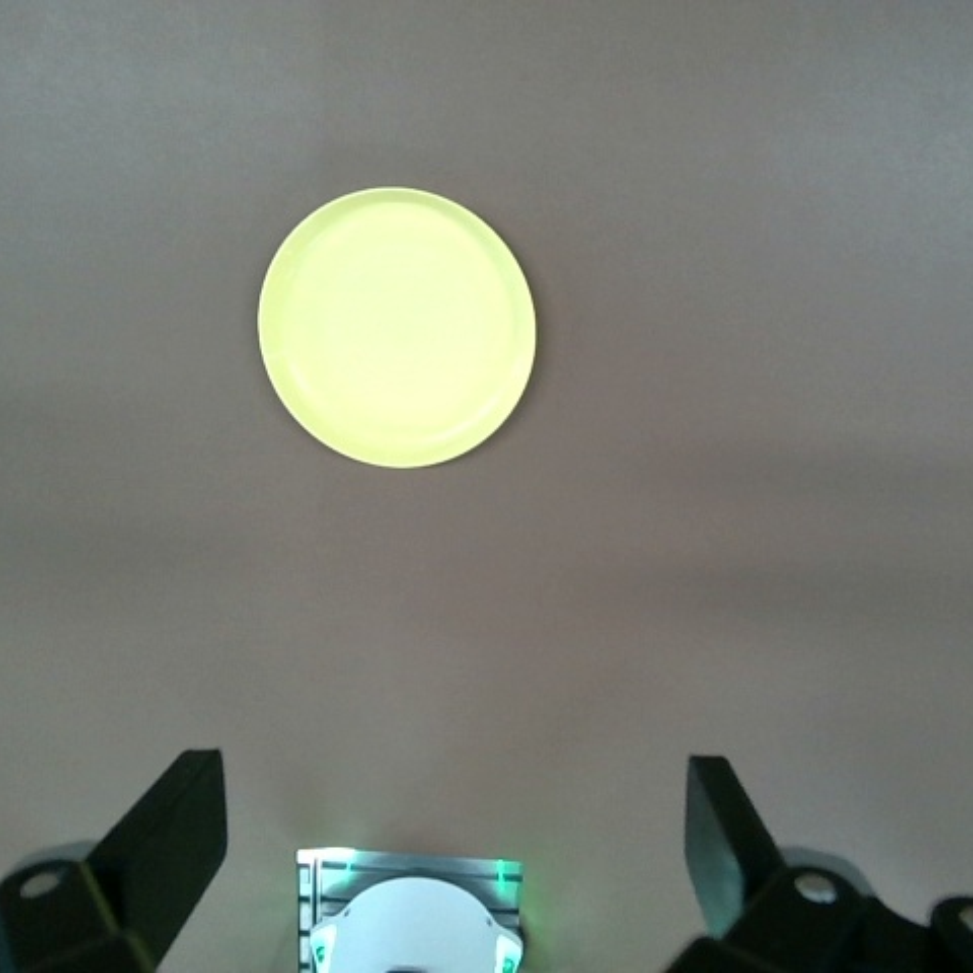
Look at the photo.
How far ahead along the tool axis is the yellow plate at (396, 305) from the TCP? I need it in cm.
38.7
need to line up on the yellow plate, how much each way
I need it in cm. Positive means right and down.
(-6.7, -14.1)
